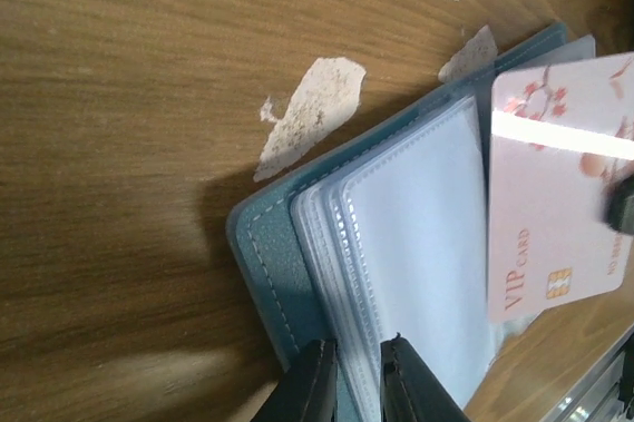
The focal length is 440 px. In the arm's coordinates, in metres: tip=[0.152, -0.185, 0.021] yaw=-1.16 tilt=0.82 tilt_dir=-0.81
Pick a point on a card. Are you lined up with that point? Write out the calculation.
Card: at (577, 124)
Going straight down, the gripper lands at: (344, 359)
Error right in the picture ≈ 0.073 m
Error up in the picture ≈ 0.051 m
Picture right, in the arm's axes = (cos(yaw), sin(yaw)) = (cos(-1.16), sin(-1.16)) = (0.399, -0.917)
Picture up, in the arm's axes = (-sin(yaw), cos(yaw)) = (0.917, 0.399)
Move = error right × picture right + error up × picture up = 0.073 × (0.399, -0.917) + 0.051 × (0.917, 0.399) = (0.076, -0.047) m
Goal = tip + move = (0.152, -0.185) + (0.076, -0.047) = (0.228, -0.232) m
Length of the move = √(0.076² + (-0.047)²) = 0.089 m
Lined up (within 0.02 m)? 0.089 ≥ 0.02, so no
